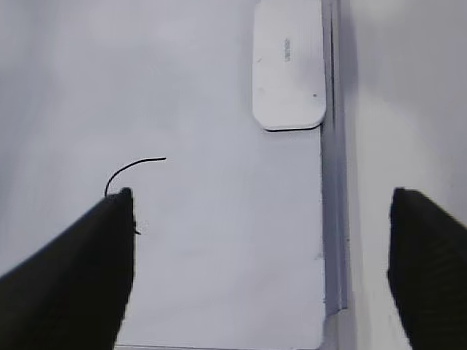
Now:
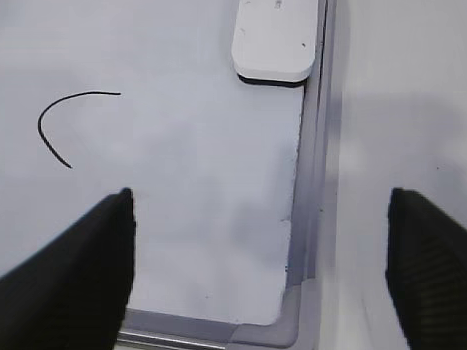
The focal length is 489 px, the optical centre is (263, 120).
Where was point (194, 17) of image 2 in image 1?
[214, 69]
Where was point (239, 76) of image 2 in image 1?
[263, 128]
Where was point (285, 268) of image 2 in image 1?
[323, 300]
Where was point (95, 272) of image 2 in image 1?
on the gripper
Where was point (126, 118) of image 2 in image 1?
[174, 180]
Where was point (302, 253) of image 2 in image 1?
[336, 284]
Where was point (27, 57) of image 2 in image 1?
[82, 134]
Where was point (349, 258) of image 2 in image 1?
[375, 282]
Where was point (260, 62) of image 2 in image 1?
[278, 114]
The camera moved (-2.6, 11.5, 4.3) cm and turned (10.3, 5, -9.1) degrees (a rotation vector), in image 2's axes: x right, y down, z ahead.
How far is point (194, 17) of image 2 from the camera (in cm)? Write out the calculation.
In image 1: (214, 69)
Lens distortion: small
Corrected for the turn = (214, 69) rotated by (-10.3, -5, 9.1) degrees = (173, 146)
Parallax in y = 146 − 17 = 129 px
Pixels from centre = 146 − 120 = 26 px
Depth = (focal length × move down − pixels from centre × move ahead) / parallax = (489 × 11.5 − 26 × 4.3) / 129 = (5623.5 − 111.8) / 129 = 5511.7 / 129 = 42.7 cm
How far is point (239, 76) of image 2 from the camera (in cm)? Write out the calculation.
In image 1: (263, 128)
Lens distortion: small
Corrected for the turn = (263, 128) rotated by (-10.3, -5, 9.1) degrees = (211, 213)
Parallax in y = 213 − 76 = 137 px
Pixels from centre = 213 − 120 = 93 px
Depth = (focal length × move down − pixels from centre × move ahead) / parallax = (489 × 11.5 − 93 × 4.3) / 137 = (5623.5 − 399.9) / 137 = 5223.6 / 137 = 38.1 cm
